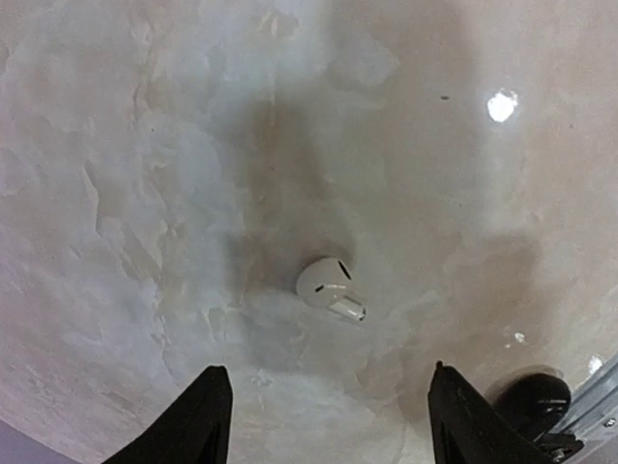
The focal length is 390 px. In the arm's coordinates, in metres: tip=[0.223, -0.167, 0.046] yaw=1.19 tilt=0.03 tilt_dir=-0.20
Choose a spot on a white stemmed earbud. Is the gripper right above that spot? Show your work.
White stemmed earbud: at (323, 284)
Going straight down, the gripper lands at: (329, 297)
Gap right in the image ≈ -0.002 m
Gap up in the image ≈ 0.005 m
Image right, in the arm's axes = (cos(yaw), sin(yaw)) = (cos(1.19), sin(1.19)) = (0.372, 0.928)
Image up, in the arm's axes = (-sin(yaw), cos(yaw)) = (-0.928, 0.372)
Move = gap right × image right + gap up × image up = -0.002 × (0.372, 0.928) + 0.005 × (-0.928, 0.372) = (-0.005, 0.000) m
New position = tip + move = (0.223, -0.167) + (-0.005, 0.000) = (0.218, -0.167) m
Distance to move = √((-0.005)² + 0.000²) = 0.005 m
Lined up (within 0.02 m)? 0.005 < 0.02, so yes
